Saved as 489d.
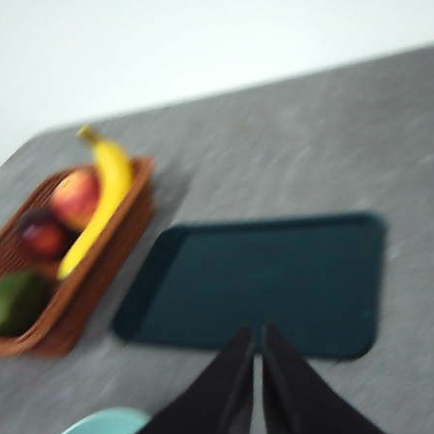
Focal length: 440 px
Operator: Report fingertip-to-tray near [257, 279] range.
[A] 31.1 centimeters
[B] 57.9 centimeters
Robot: A
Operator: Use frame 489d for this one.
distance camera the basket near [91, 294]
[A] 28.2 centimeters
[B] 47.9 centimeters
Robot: B
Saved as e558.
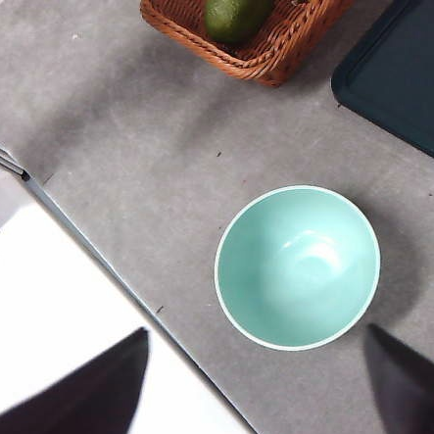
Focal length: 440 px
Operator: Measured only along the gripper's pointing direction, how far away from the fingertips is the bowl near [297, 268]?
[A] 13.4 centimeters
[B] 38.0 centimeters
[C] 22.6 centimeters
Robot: C
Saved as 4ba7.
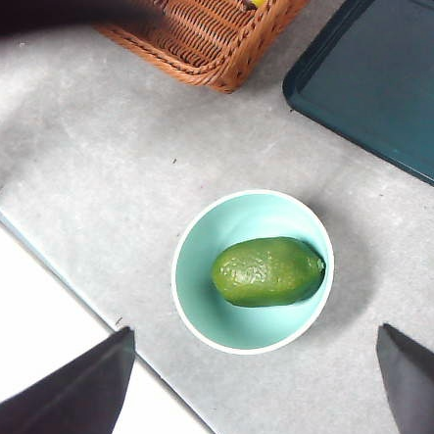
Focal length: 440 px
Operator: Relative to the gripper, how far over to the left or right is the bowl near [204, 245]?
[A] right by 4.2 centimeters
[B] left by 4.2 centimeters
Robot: B
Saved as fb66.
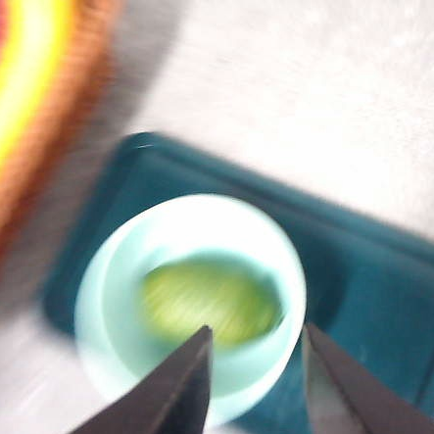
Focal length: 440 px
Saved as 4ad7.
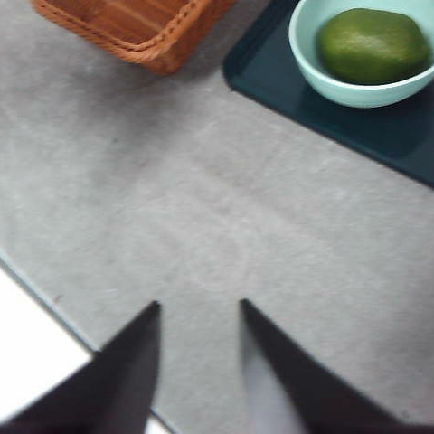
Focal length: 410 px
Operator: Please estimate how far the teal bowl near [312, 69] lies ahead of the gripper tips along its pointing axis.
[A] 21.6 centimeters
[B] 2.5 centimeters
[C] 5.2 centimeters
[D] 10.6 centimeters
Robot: A
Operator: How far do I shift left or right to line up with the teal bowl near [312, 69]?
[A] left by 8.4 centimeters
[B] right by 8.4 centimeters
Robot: B
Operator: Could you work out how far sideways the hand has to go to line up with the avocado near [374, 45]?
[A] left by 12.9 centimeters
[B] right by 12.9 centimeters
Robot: B
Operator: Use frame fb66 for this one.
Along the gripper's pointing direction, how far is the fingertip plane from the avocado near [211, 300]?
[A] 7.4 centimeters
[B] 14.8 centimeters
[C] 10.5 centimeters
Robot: C
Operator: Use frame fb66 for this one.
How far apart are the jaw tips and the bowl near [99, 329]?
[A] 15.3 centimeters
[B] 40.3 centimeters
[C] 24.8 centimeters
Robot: A
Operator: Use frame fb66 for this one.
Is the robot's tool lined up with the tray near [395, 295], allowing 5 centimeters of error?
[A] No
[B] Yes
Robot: A
